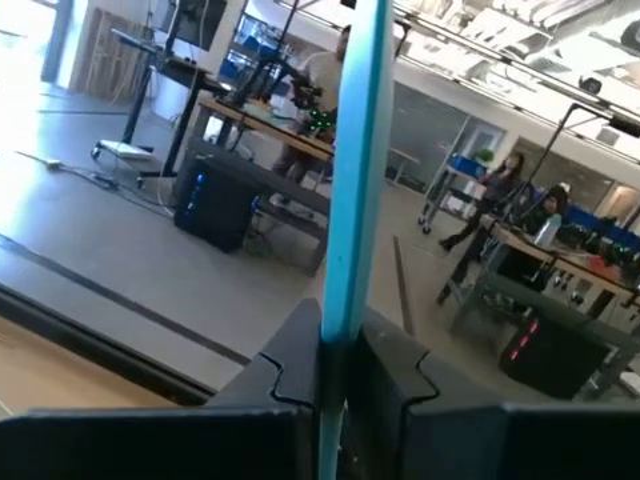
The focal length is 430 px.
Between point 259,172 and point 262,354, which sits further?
point 259,172

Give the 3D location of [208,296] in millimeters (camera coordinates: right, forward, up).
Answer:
(-602, 2295, -305)

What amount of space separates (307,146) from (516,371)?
7.055ft

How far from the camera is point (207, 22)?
9.765 ft

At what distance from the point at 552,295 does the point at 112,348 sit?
139.19 inches

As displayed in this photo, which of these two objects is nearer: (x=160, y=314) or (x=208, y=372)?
(x=208, y=372)

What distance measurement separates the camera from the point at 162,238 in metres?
2.659

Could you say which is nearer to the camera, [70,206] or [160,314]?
[160,314]

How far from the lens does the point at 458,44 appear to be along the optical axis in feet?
15.969

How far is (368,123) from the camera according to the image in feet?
0.243

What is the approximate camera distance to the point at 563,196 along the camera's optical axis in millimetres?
3261

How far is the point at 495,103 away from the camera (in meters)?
4.837

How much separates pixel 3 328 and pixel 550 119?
5494 mm

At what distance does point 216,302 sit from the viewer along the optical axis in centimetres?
228.9

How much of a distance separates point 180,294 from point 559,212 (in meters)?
2.697

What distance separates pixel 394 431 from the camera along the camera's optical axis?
0.064 metres

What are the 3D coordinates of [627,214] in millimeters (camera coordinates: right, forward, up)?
(3083, 4525, 261)

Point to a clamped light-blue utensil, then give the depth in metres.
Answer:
[362,159], 0.075 metres
